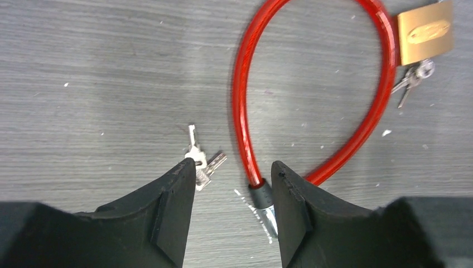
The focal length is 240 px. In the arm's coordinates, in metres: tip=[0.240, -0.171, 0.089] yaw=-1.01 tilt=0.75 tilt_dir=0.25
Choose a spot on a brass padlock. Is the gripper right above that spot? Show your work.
Brass padlock: pixel (424, 22)
Going straight down, the gripper lands at: (211, 141)
Gap right in the picture ≈ 0.209 m
Gap up in the picture ≈ 0.112 m
Picture right, in the arm's axes = (cos(yaw), sin(yaw)) = (cos(-1.01), sin(-1.01)) = (0.532, -0.847)
Picture up, in the arm's axes = (-sin(yaw), cos(yaw)) = (0.847, 0.532)
Move = gap right * picture right + gap up * picture up = 0.209 * (0.532, -0.847) + 0.112 * (0.847, 0.532) = (0.206, -0.117) m
Target = tip + move = (0.240, -0.171) + (0.206, -0.117) = (0.446, -0.288) m
Length of the move = sqrt(0.206^2 + (-0.117)^2) = 0.237 m
Lined up (within 0.02 m)? 0.237 >= 0.02, so no
